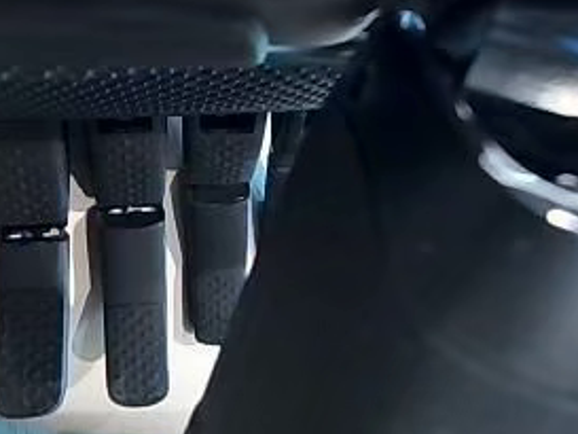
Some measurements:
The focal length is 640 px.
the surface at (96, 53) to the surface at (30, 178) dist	7.1 centimeters
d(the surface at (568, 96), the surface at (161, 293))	11.0 centimeters
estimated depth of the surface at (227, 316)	16.3 centimeters
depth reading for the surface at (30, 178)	12.6 centimeters
